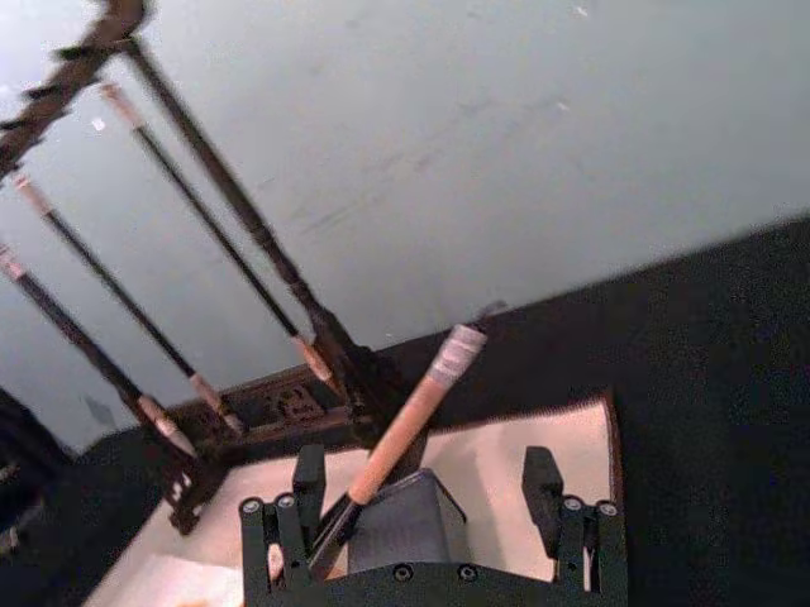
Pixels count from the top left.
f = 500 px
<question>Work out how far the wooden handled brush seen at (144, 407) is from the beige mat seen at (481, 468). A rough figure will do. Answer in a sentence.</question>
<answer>The distance separating the wooden handled brush seen at (144, 407) and the beige mat seen at (481, 468) is roughly 0.30 meters.</answer>
